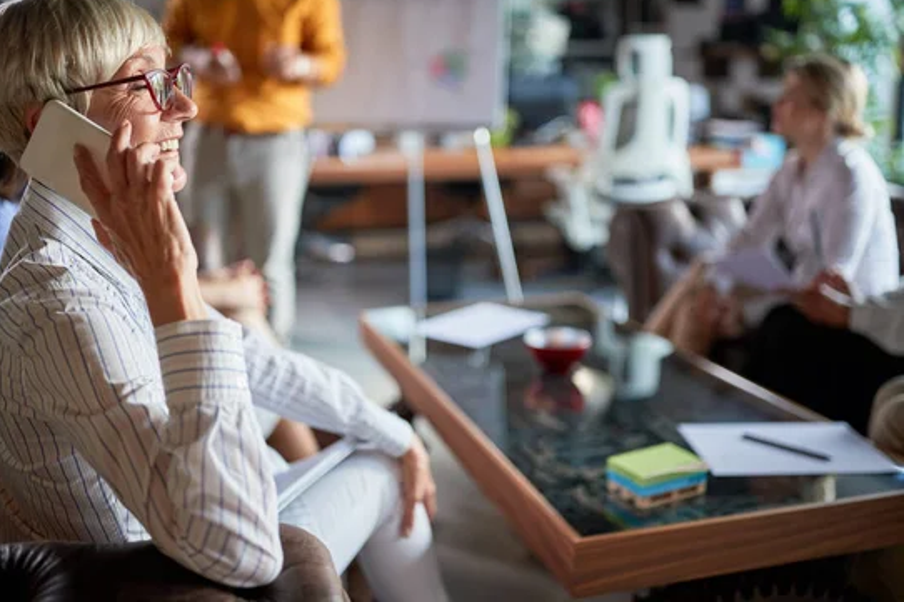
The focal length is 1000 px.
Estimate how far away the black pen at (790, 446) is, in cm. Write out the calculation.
Edges: (742, 435), (830, 459)
True size parallel to the image plane ≈ 14.8 cm
Size in pixels = sqrt((830 - 742)^2 + (459 - 435)^2) = 91 px
Depth = focal length * true size / size in pixels = 1000 * 14.8 / 91 = 162.6 cm
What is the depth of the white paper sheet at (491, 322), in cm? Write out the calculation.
Edges: (419, 329), (547, 316)
True size parallel to the image plane ≈ 31.2 cm
Size in pixels = sqrt((547 - 419)^2 + (329 - 316)^2) = 129 px
Depth = focal length * true size / size in pixels = 1000 * 31.2 / 129 = 241.9 cm
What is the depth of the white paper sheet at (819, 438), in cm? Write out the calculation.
Edges: (677, 427), (899, 470)
True size parallel to the image plane ≈ 36.5 cm
Size in pixels = sqrt((899 - 677)^2 + (470 - 427)^2) = 226 px
Depth = focal length * true size / size in pixels = 1000 * 36.5 / 226 = 161.5 cm
